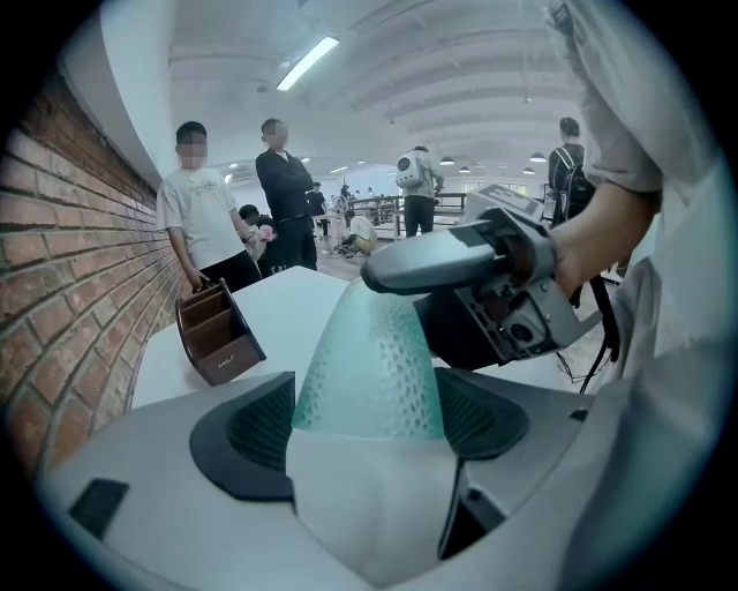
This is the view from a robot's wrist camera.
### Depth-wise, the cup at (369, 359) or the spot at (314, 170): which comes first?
cup at (369, 359)

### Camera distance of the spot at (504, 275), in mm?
105

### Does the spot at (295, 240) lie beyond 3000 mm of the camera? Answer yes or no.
No.

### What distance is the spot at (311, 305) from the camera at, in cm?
40

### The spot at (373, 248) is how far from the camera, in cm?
301

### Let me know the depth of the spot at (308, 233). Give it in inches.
53

